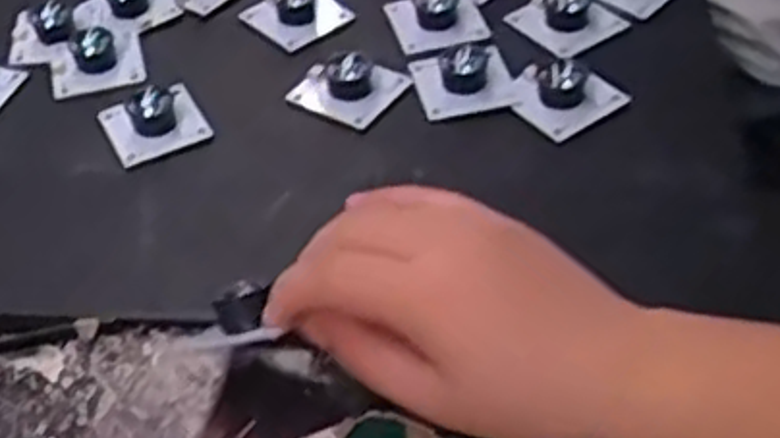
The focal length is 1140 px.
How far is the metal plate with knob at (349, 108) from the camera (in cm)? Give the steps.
Edge pixels: (285, 100), (411, 81)
True size ≈ 5.9 cm
Size in pixels = √((411 − 285)² + (100 − 81)²) = 127 px
Distance from the camera = focal length × true size ÷ size in pixels = 1140 × 5.9 ÷ 127 = 53.0 cm
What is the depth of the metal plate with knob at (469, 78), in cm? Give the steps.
Edge pixels: (418, 98), (507, 69)
True size ≈ 4.3 cm
Size in pixels = √((507 − 418)² + (98 − 69)²) = 94 px
Distance from the camera = focal length × true size ÷ size in pixels = 1140 × 4.3 ÷ 94 = 52.1 cm
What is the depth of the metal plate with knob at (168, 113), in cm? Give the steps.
Edge pixels: (112, 149), (197, 104)
True size ≈ 4.4 cm
Size in pixels = √((197 − 112)² + (149 − 104)²) = 96 px
Distance from the camera = focal length × true size ÷ size in pixels = 1140 × 4.4 ÷ 96 = 52.2 cm
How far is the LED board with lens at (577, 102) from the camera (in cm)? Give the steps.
Edge pixels: (524, 69), (599, 122)
True size ≈ 4.1 cm
Size in pixels = √((599 − 524)² + (122 − 69)²) = 92 px
Distance from the camera = focal length × true size ÷ size in pixels = 1140 × 4.1 ÷ 92 = 50.8 cm
